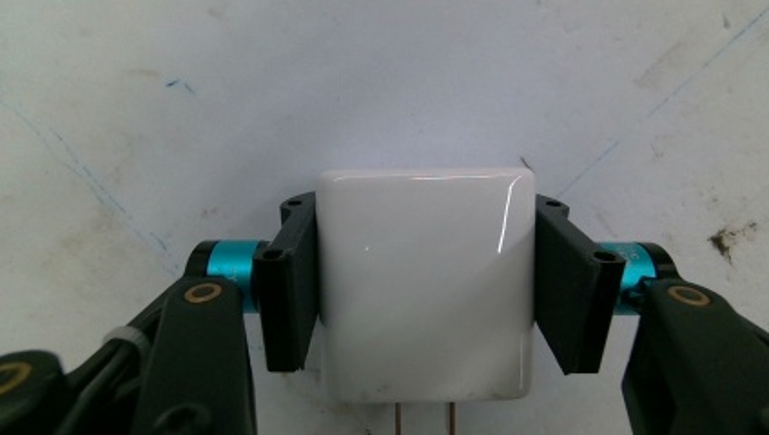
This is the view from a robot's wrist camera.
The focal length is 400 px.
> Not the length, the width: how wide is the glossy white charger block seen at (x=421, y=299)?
~3.9 cm
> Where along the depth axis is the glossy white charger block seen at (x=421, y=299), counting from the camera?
~7.3 cm
